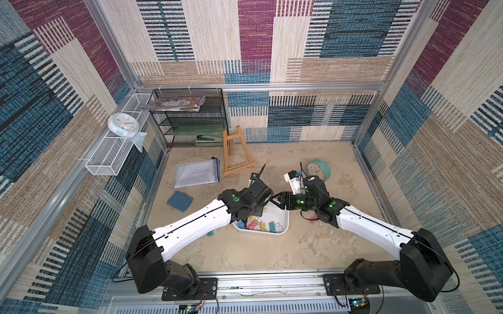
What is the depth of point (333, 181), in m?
1.042
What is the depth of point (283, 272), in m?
0.808
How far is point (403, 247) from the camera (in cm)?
43.5
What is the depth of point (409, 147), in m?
0.843
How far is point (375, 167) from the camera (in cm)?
108.5
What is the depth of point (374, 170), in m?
1.096
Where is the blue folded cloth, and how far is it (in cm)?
(179, 198), 97.8 cm
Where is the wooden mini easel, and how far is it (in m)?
(237, 157), 1.169 m
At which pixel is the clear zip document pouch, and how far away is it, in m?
(188, 174), 1.081 m
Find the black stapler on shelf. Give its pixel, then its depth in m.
(200, 137), 1.121 m
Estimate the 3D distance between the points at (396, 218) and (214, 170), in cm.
93.0
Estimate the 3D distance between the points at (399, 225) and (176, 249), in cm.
97.7
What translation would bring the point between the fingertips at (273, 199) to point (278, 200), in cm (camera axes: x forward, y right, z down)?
1.6, 2.5, 0.7
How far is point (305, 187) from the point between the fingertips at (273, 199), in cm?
18.6
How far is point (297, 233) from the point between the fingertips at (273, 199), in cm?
21.0
